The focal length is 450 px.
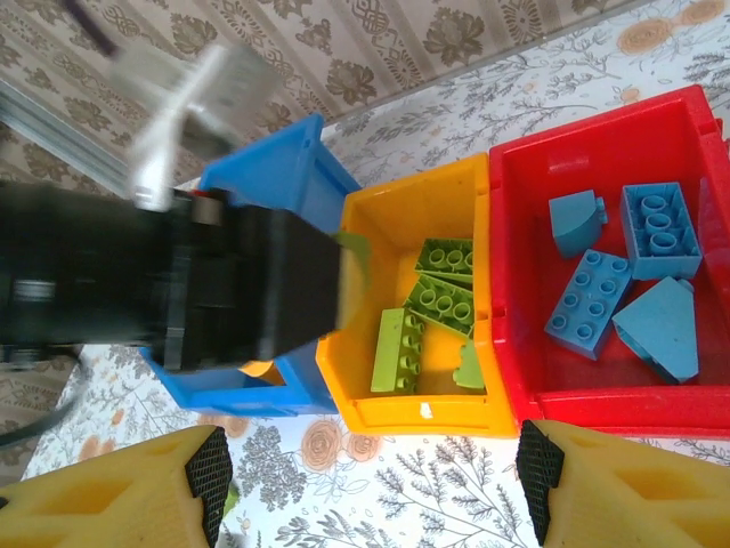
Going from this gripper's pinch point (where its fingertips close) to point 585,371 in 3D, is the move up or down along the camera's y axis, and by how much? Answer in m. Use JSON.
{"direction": "down", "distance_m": 0.025}

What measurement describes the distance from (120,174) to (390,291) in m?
0.659

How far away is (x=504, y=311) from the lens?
24.4 centimetres

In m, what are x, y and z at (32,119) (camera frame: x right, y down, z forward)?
(-0.532, -0.244, 0.697)

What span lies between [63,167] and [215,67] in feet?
2.440

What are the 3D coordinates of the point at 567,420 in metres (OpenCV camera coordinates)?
(0.107, 0.079, 0.237)

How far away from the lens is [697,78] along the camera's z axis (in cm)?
33.0

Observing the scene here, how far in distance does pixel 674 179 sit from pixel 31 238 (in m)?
0.336

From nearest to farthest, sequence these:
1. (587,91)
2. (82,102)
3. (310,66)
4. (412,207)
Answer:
(412,207) < (587,91) < (310,66) < (82,102)

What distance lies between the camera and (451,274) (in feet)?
1.108

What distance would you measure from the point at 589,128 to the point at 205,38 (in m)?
0.478

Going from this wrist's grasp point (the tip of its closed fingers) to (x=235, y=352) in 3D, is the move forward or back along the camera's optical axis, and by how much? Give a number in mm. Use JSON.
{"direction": "forward", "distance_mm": 67}

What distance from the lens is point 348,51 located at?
0.527 m

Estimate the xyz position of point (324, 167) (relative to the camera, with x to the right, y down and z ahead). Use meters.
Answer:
(-0.038, -0.091, 0.382)

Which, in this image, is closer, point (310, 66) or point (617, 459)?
point (617, 459)

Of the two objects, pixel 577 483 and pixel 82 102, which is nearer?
pixel 577 483

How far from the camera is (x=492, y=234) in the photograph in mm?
269

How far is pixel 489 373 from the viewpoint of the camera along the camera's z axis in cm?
24.6

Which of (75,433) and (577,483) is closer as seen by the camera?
(577,483)

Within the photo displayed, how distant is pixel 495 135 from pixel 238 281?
332 millimetres

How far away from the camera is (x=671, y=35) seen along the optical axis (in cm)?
36.0

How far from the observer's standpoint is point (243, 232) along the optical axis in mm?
165

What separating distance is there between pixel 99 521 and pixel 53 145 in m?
0.861

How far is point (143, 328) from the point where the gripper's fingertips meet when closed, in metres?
0.106

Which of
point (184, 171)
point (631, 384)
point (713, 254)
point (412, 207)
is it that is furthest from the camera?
point (184, 171)

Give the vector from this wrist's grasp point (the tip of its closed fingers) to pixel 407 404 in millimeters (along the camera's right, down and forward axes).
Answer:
(24, 49, 193)

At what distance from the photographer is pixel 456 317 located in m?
0.319
